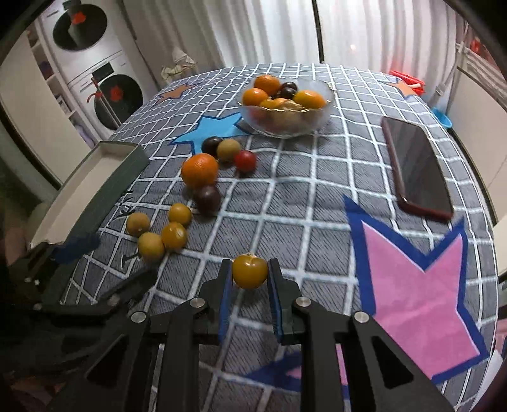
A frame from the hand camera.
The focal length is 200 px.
A gripper sweeps horizontally across the image from the right edge to the left edge. Which does it pass first, the phone or the red tomato near [245, 160]?
Answer: The phone.
Listing the phone and the red tomato near [245, 160] by position from left to right, someone accidentally reversed the order. Which ended up first, the red tomato near [245, 160] or the phone?
Answer: The phone.
